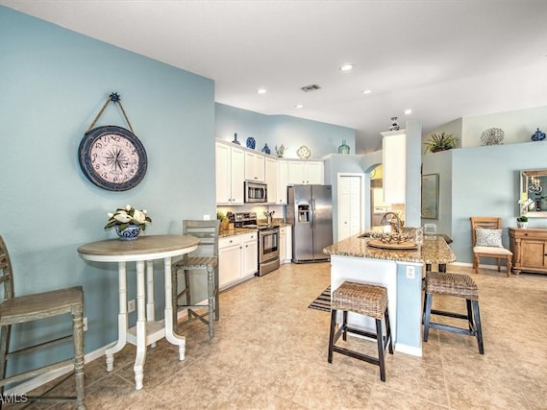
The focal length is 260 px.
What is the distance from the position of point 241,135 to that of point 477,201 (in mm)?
4905

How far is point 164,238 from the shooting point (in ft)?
7.77

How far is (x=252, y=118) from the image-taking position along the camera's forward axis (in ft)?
17.4

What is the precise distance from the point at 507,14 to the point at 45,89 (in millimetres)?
4078

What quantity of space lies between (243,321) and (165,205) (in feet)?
5.30

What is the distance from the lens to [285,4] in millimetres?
2154

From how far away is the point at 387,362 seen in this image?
2.25 metres

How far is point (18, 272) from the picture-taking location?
6.52 feet

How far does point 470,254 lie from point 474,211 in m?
0.88

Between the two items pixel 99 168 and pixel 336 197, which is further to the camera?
pixel 336 197

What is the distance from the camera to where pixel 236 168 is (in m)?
4.45

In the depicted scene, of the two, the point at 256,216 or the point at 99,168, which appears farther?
the point at 256,216

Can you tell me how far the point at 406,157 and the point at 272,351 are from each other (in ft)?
9.10

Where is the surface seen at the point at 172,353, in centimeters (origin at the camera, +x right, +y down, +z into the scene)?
(-94, 138, 239)

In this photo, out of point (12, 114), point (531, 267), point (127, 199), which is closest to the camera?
point (12, 114)

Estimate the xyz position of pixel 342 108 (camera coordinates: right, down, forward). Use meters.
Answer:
(1.37, -1.91, 5.21)

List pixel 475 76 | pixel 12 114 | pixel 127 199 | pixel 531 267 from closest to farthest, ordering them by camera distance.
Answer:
pixel 12 114 < pixel 127 199 < pixel 475 76 < pixel 531 267

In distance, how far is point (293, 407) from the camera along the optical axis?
5.73 ft

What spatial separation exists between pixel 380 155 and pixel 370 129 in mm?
1216

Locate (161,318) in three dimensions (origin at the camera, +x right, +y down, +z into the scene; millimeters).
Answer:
(-1290, 1298, 2961)

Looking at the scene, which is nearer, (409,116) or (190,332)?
(190,332)

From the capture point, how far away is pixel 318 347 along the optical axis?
8.12ft

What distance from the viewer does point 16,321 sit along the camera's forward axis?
5.05ft
